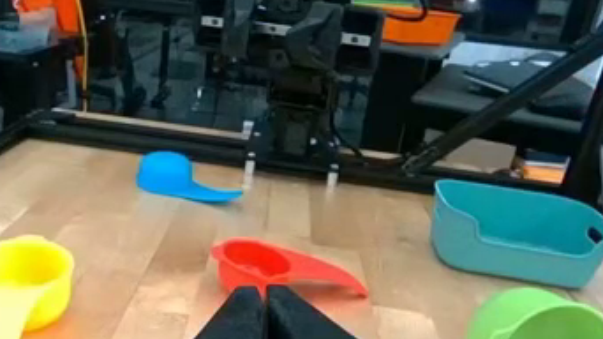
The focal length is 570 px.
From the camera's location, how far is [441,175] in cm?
79.8

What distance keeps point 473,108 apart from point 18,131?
2.552 feet

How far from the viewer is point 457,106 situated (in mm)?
1104

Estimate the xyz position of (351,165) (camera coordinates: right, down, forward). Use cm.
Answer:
(6.3, -0.5, 78.5)

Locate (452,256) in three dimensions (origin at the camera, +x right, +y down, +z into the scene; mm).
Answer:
(140, 84, 569)

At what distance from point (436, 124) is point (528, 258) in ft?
1.962

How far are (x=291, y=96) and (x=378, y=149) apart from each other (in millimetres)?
479

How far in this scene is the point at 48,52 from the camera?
6.924 ft

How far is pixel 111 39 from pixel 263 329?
352.8cm

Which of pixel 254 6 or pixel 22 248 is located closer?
pixel 22 248

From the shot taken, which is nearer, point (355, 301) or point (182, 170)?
point (355, 301)

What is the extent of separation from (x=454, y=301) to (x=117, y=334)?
0.952 ft

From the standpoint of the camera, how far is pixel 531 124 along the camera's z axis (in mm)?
1068

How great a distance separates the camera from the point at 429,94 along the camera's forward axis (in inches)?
45.14

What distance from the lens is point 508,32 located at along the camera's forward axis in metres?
3.658

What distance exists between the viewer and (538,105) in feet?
3.543

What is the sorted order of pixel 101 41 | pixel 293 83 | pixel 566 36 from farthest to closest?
pixel 566 36 → pixel 101 41 → pixel 293 83

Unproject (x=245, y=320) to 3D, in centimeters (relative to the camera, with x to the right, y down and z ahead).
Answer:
(-0.9, 2.3, 8.6)

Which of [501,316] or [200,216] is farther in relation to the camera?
[200,216]

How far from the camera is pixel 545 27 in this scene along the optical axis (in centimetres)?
358.7

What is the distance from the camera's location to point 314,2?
1.886 feet

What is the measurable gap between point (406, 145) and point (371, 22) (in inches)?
24.25

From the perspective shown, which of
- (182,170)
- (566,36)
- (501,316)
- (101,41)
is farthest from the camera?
(566,36)
